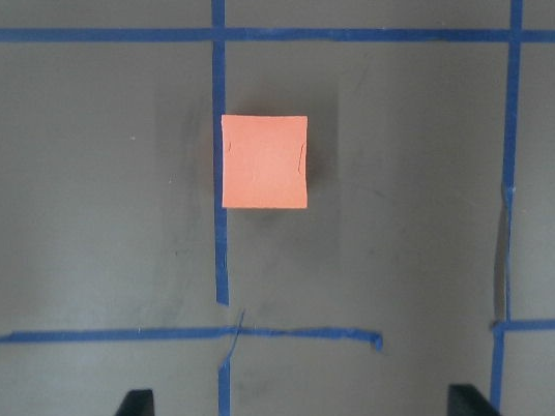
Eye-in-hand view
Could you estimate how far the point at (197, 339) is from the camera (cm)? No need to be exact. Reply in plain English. That's 39 cm.
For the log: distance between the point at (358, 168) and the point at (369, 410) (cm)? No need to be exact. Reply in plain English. It comes to 21 cm.
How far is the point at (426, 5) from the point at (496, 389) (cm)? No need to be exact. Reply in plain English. roughly 32 cm
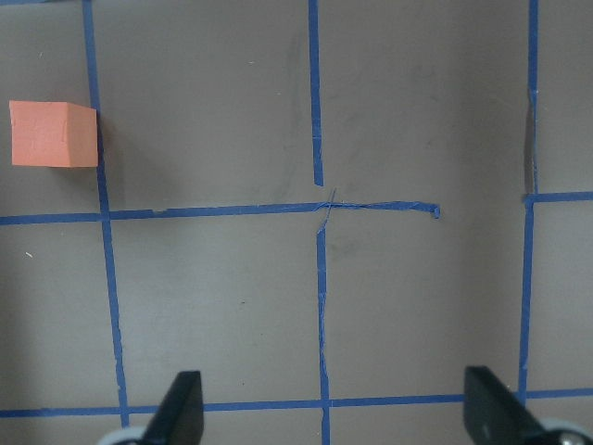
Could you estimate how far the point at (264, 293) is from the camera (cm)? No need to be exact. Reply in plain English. That's 50 cm.
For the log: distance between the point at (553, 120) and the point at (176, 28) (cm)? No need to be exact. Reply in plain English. It comes to 42 cm.
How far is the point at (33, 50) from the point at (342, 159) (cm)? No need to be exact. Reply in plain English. roughly 35 cm
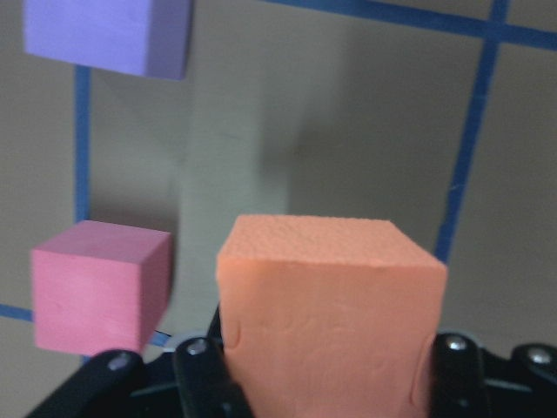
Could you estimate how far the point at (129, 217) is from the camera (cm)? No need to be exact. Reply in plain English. That's 27 cm.
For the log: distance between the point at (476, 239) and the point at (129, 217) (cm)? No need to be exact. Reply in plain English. It comes to 23 cm.
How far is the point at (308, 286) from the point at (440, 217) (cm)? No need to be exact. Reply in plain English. roughly 18 cm
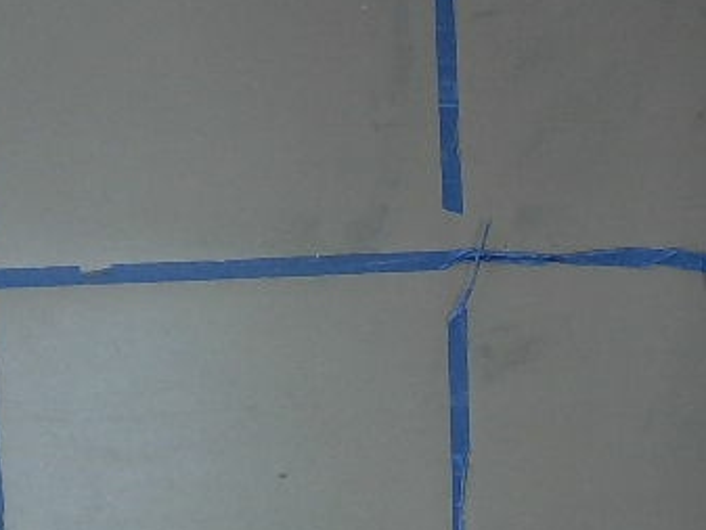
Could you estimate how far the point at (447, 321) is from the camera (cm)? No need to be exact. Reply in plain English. That's 49 cm.
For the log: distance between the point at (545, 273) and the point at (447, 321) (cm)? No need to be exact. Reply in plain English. It comes to 5 cm.
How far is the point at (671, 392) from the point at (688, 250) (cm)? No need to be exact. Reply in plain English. roughly 7 cm
